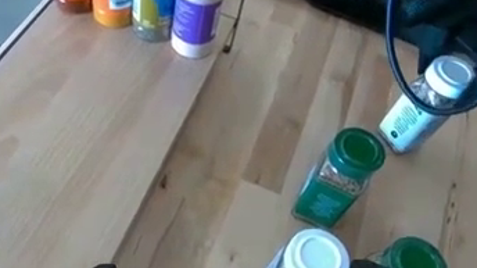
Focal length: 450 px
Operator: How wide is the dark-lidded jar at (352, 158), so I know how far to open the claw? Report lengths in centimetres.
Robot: 4.3
